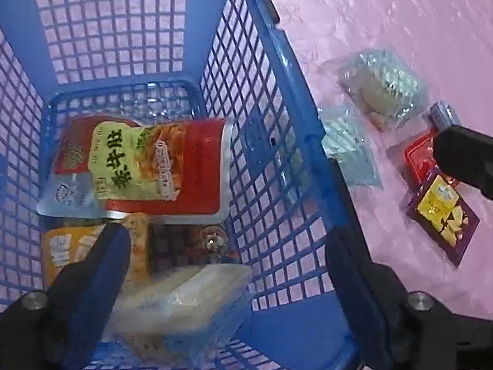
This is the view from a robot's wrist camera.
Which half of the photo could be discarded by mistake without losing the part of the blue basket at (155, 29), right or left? right
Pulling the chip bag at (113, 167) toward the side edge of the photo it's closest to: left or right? left
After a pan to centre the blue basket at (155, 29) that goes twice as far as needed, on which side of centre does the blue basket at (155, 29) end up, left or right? right
